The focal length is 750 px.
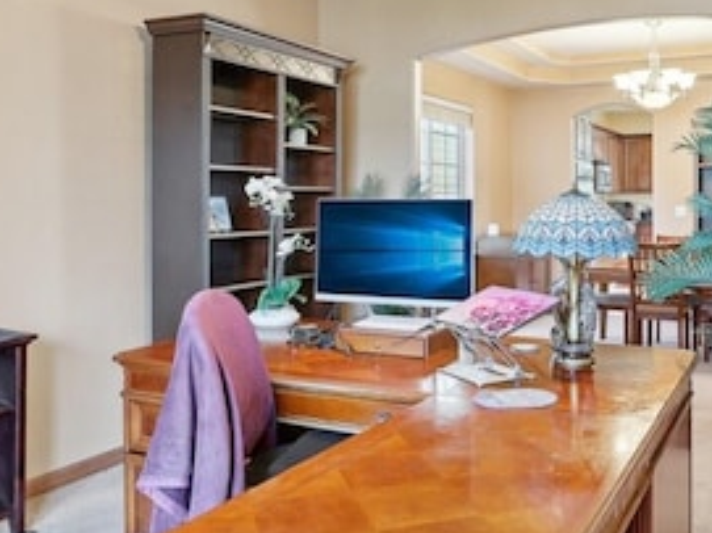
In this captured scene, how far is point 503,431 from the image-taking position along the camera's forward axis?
1583 mm

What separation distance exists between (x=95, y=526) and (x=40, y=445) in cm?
54

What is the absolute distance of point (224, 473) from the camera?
1.87 metres

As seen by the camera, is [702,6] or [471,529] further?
[702,6]

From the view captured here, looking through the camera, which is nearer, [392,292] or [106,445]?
[392,292]

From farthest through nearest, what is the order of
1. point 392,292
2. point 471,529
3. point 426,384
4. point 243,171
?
point 243,171
point 392,292
point 426,384
point 471,529

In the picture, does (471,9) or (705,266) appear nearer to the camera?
(705,266)

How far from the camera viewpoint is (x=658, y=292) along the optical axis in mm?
3749

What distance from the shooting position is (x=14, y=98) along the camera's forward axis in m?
3.28

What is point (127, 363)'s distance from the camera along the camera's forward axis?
8.11ft

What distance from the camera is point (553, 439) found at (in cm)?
152

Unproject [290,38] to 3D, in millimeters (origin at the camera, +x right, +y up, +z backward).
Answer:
(-401, 1469, -4753)

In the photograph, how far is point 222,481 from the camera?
187cm

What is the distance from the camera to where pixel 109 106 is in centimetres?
367

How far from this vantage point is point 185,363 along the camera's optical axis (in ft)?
6.26

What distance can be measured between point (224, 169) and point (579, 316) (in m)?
2.37

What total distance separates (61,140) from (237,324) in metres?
1.84

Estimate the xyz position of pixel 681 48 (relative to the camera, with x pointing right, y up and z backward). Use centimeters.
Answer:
(318, 213, -684)

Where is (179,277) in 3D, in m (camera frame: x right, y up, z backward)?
(-0.83, -0.03, -3.80)

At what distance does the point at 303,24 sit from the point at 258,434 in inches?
136

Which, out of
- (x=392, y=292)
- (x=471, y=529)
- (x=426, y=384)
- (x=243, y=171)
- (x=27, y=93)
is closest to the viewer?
(x=471, y=529)

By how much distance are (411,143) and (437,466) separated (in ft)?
11.8

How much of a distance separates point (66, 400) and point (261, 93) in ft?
6.10
